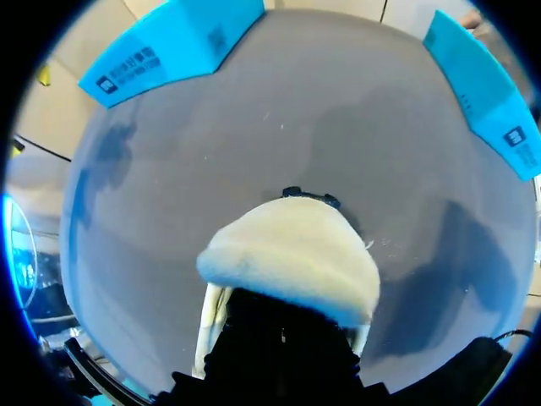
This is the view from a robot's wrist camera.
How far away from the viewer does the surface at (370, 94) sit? About 16.0 cm.
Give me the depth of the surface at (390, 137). I'd estimate 15.0 cm.
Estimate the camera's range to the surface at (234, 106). 17.1 cm from the camera.
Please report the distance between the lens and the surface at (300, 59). Roughly 17.8 cm.
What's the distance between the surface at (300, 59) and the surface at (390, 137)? Around 15.7 cm, point to point.
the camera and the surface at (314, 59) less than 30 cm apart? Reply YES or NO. YES
